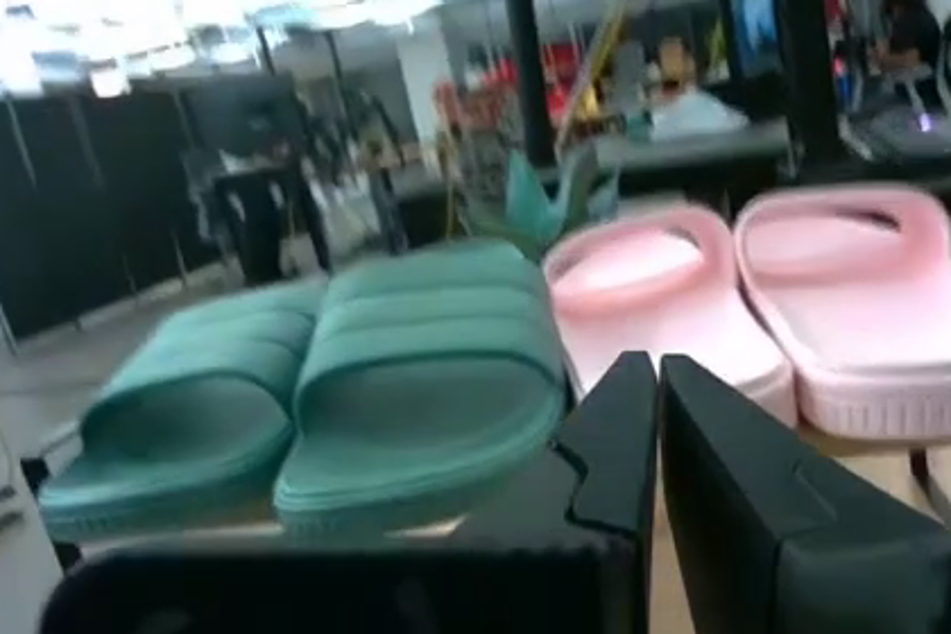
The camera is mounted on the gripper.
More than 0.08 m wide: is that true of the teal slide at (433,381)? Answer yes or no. yes
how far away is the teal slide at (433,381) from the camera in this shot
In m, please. about 0.304 m
